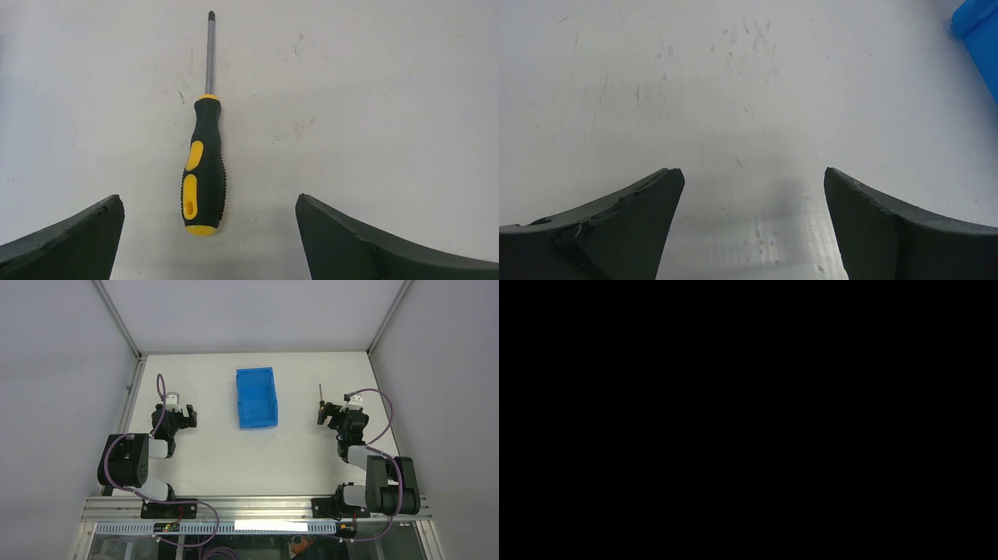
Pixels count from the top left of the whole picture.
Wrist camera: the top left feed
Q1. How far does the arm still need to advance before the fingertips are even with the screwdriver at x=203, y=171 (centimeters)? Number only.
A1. 3.7

